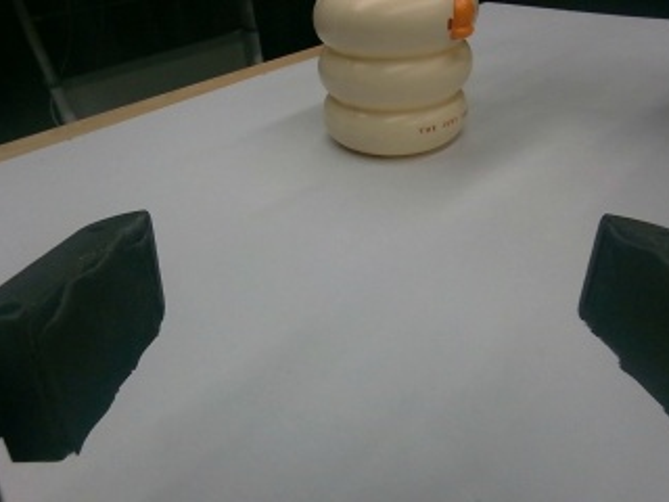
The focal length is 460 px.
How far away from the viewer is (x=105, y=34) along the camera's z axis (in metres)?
1.58

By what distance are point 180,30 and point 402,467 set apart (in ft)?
6.33

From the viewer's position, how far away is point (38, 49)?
1423 mm

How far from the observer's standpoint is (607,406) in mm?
158

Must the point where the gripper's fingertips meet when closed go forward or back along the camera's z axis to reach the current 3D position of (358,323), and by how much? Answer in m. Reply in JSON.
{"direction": "forward", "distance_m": 0.086}

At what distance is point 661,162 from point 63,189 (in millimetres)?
400

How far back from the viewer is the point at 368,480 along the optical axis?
14.5cm

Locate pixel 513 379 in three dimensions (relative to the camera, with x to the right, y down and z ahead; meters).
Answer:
(0.067, 0.049, 0.170)

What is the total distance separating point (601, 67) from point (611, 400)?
0.39 metres

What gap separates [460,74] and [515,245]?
0.12m

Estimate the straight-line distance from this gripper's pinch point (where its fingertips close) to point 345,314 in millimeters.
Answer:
95

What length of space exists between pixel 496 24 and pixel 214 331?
0.57 meters

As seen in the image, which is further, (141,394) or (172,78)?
(172,78)

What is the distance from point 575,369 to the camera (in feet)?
0.56

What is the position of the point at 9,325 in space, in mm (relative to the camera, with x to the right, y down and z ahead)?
(-43, 10, 60)

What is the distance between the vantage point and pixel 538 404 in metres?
0.16

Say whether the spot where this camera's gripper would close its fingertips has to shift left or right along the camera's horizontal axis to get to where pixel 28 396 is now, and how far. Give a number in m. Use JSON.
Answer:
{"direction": "left", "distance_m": 0.054}

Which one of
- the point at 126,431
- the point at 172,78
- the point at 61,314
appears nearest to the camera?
the point at 61,314

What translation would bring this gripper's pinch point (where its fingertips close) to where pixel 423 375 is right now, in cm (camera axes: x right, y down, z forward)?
(2.3, 4.6, 6.3)

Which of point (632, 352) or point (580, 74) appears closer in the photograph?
point (632, 352)

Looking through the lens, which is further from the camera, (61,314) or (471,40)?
(471,40)

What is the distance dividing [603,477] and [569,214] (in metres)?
0.15

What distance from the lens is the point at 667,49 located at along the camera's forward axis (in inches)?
18.39

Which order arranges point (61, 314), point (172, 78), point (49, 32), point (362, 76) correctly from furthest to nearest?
point (172, 78)
point (49, 32)
point (362, 76)
point (61, 314)

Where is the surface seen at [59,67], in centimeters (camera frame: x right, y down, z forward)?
(-91.8, -61.1, 151.2)

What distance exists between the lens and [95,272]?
0.07 metres

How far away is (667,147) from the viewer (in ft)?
0.99
